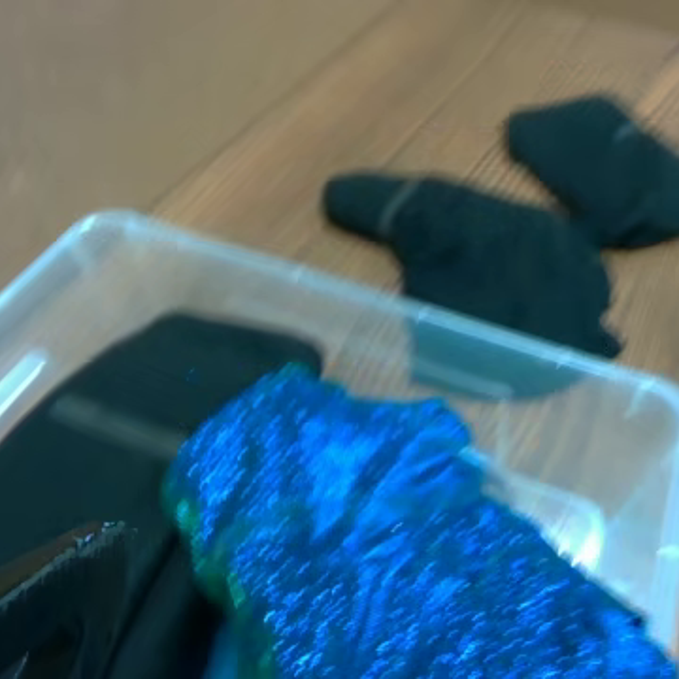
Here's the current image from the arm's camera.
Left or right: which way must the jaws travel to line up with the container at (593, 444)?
In the photo, the container is found to the right of the gripper.
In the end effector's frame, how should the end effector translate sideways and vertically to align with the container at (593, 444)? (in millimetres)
The in-plane displacement from the gripper axis to the container at (593, 444) amounts to 100 mm to the right and 138 mm down.
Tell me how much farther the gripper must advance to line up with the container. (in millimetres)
To be level with the container, the gripper must still advance 222 mm.
